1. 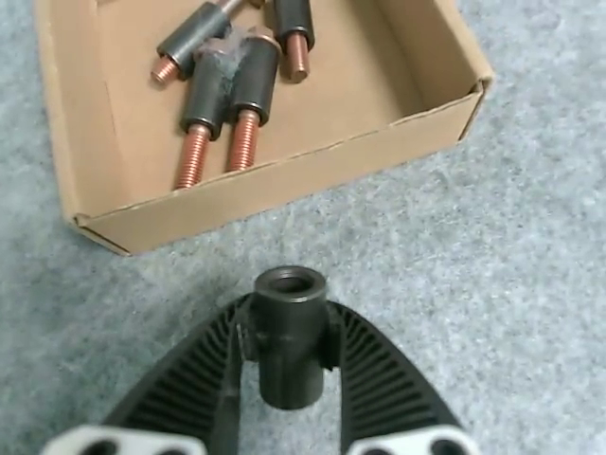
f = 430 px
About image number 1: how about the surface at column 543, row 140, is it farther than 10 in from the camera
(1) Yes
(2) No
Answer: (2) No
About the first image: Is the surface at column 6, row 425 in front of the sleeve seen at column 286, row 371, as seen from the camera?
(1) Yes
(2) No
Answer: (2) No
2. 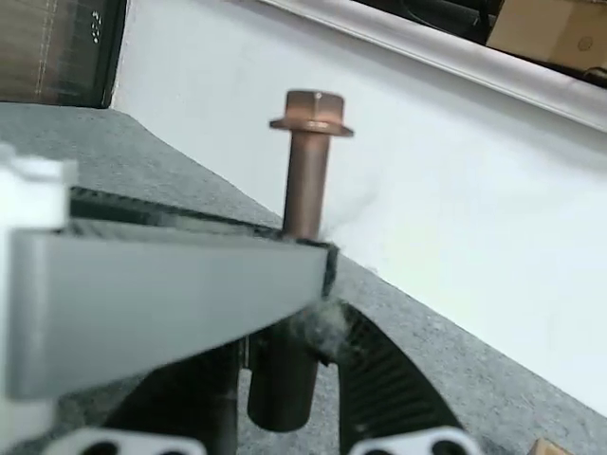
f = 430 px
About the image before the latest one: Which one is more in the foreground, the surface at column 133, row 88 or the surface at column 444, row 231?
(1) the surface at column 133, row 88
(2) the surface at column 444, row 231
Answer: (2) the surface at column 444, row 231
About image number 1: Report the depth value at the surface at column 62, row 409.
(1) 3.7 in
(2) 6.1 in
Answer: (2) 6.1 in
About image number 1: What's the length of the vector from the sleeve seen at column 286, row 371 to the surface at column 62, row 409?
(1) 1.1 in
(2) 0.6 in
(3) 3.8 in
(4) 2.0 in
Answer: (3) 3.8 in
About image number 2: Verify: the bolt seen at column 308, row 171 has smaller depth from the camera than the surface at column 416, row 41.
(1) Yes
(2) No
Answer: (1) Yes
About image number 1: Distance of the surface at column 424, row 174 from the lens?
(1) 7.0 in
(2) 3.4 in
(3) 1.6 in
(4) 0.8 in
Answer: (1) 7.0 in
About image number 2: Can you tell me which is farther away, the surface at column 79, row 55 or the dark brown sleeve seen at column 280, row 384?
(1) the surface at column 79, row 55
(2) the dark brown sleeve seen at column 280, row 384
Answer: (1) the surface at column 79, row 55
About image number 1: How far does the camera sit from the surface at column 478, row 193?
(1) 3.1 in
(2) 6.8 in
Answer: (2) 6.8 in
